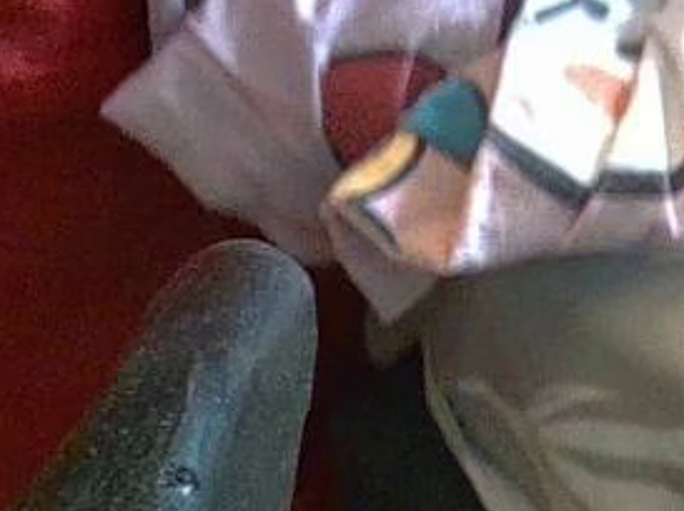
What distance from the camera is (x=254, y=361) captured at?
8.0 cm

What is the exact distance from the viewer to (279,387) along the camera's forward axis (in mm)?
87

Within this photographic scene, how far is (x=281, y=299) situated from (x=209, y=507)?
0.030 meters

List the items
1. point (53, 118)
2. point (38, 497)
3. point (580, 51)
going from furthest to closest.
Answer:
point (53, 118), point (580, 51), point (38, 497)

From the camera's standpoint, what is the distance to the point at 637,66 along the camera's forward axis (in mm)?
399

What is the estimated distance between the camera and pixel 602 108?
0.382 metres

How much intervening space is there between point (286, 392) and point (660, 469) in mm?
353

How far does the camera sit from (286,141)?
442 mm

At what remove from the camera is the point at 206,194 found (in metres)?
0.463

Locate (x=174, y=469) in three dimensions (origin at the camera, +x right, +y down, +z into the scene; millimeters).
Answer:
(-10, 14, 66)

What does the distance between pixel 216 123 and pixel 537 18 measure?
0.142 meters

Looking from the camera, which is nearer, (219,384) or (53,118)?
(219,384)

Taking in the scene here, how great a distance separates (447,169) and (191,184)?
129 mm

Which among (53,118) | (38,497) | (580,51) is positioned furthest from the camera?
(53,118)

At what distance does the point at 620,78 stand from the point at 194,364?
350 millimetres

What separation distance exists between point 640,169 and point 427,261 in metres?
0.087

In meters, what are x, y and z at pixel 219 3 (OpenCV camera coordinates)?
(-0.051, -0.106, 0.438)

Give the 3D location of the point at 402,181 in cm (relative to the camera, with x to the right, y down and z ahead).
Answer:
(2.3, -2.8, 38.9)

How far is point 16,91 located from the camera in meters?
0.459

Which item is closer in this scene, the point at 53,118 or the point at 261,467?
the point at 261,467

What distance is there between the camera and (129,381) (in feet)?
0.251

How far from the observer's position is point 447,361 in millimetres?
526

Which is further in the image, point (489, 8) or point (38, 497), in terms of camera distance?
point (489, 8)
